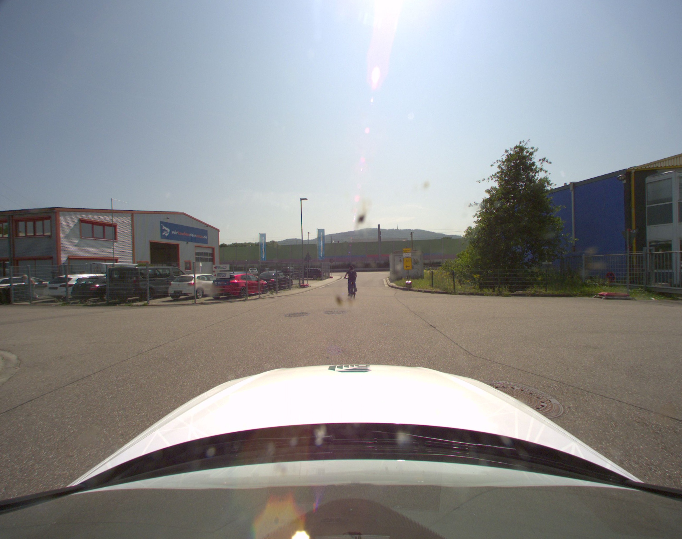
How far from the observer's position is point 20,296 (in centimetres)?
1490

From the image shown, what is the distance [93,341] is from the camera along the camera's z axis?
5829 millimetres

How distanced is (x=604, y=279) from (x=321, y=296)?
16.0 m

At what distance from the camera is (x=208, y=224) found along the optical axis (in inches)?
1496

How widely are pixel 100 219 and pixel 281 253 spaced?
4105cm

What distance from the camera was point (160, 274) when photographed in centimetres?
1302

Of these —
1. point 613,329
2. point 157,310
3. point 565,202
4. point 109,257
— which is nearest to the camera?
point 613,329

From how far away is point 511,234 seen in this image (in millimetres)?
16342

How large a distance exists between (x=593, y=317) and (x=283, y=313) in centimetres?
922

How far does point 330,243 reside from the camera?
62.1 meters

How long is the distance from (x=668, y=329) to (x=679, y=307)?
4971 millimetres

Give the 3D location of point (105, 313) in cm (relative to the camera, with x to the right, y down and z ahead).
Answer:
(-967, 182, 1026)

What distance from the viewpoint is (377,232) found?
197 feet

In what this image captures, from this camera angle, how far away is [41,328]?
7757 millimetres

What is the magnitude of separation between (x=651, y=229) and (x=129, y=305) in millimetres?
28013

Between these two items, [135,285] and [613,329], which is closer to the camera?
[613,329]

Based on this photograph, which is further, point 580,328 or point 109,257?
point 109,257

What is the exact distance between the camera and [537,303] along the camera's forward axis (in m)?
10.2

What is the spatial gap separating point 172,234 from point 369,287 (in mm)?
26859

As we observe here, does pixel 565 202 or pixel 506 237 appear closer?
pixel 506 237

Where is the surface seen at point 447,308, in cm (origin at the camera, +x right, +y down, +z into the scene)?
(372, 145, 931)

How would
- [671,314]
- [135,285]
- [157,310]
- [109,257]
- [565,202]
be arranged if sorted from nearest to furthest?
[671,314] < [157,310] < [135,285] < [565,202] < [109,257]

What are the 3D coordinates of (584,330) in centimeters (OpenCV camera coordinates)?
(557, 143, 596)
